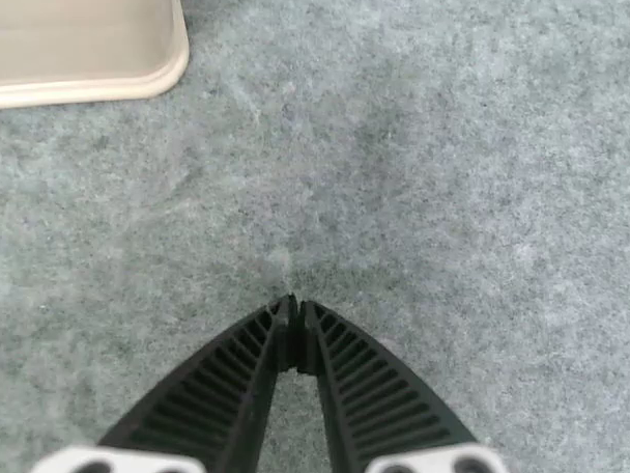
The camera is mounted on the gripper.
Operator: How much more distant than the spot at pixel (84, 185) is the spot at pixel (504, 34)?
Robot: 4 cm.
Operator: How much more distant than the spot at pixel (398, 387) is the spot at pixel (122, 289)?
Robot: 4 cm.
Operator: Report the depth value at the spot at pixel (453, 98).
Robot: 17 cm.
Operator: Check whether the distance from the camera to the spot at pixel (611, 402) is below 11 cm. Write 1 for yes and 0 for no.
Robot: 0
